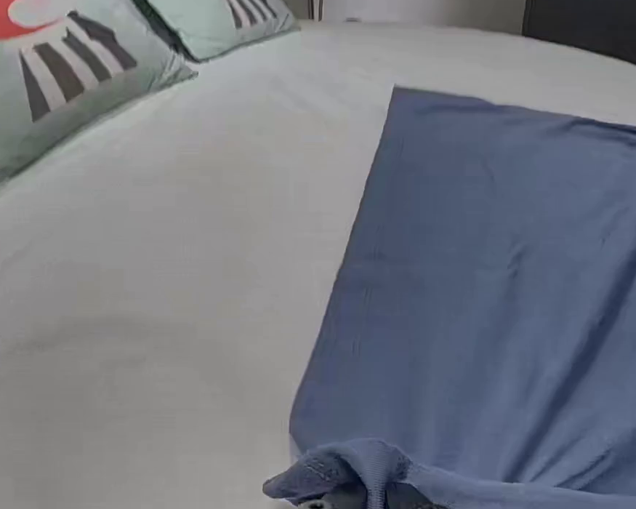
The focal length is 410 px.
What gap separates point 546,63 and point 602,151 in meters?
0.498

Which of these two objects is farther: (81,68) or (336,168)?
(81,68)

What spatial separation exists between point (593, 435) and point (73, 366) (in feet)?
0.746

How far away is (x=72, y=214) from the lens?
0.958ft

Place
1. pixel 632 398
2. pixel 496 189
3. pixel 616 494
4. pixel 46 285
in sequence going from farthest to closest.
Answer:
pixel 496 189 → pixel 46 285 → pixel 632 398 → pixel 616 494

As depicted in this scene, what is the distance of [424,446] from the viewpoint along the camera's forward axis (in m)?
0.134

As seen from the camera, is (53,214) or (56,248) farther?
(53,214)

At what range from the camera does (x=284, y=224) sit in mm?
247

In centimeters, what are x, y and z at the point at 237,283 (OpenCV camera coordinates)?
(-4.1, 1.4, 20.7)

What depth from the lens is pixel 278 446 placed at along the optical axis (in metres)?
0.137

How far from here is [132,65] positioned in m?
0.511

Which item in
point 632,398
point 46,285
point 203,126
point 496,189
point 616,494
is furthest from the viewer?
point 203,126

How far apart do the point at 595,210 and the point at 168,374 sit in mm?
277

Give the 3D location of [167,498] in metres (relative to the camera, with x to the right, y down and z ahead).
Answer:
(-0.056, 0.082, 0.123)

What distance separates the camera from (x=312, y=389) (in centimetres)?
15.6

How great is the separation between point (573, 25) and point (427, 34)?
1.975 meters

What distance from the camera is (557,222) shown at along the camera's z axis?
23.1 cm

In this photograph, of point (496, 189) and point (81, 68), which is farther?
point (81, 68)

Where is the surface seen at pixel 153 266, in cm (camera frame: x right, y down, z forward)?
(-9.4, 0.5, 22.5)

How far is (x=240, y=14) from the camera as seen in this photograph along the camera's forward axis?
819 mm

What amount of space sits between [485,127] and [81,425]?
38.5cm

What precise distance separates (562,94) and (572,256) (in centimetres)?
41.9

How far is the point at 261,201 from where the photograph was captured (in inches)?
10.71
